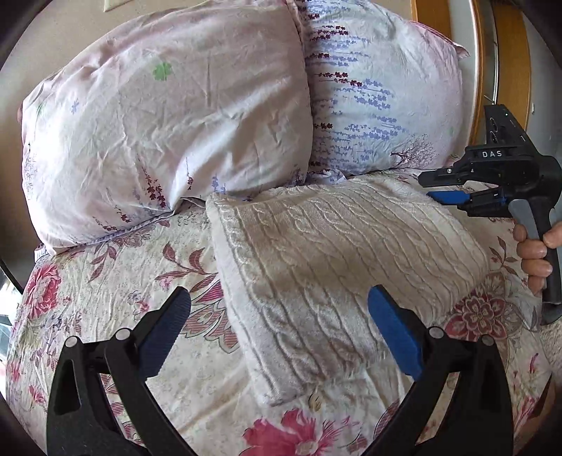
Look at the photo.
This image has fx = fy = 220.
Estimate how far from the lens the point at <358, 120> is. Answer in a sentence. The point at <358, 120> appears at a camera distance of 11.7 in.
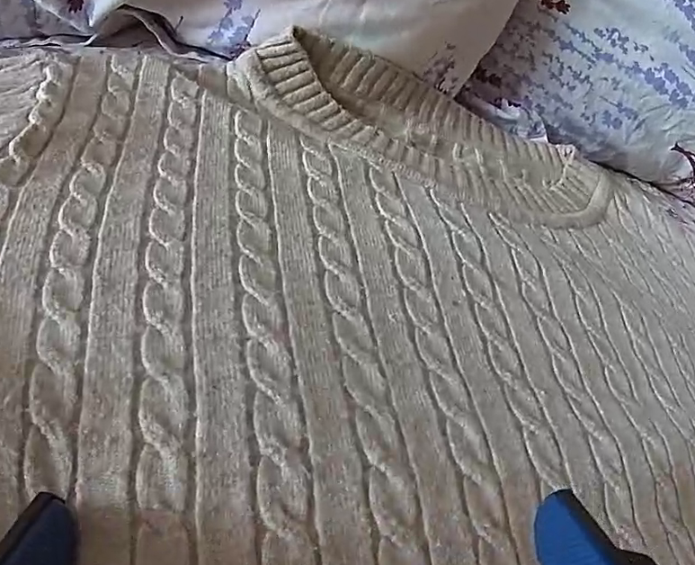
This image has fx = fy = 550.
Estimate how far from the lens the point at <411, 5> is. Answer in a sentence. The point at <411, 5> appears at a camera distance of 9.8 in.
